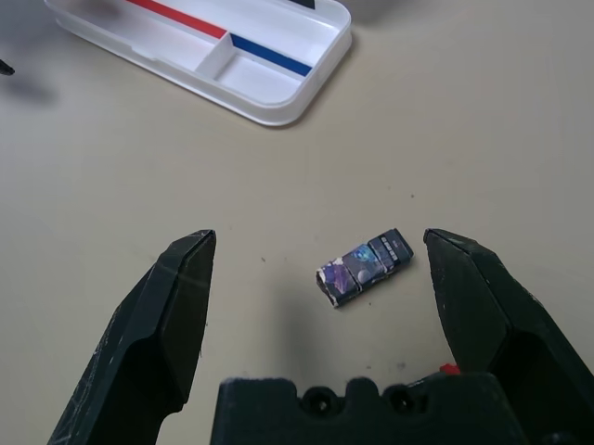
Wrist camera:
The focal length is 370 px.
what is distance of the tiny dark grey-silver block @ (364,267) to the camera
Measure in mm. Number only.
157
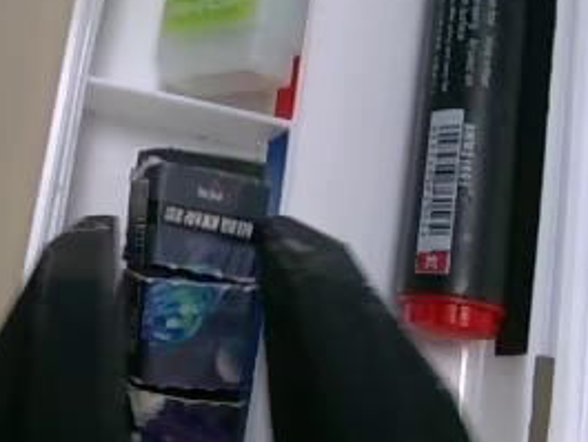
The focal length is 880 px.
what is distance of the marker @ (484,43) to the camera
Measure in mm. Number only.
167
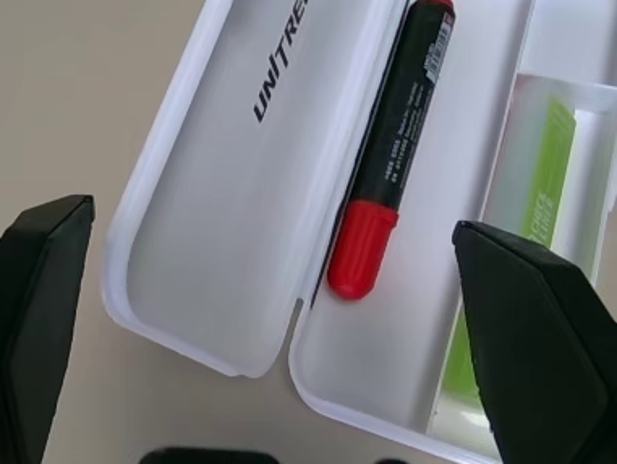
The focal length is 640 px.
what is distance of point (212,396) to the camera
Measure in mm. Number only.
223
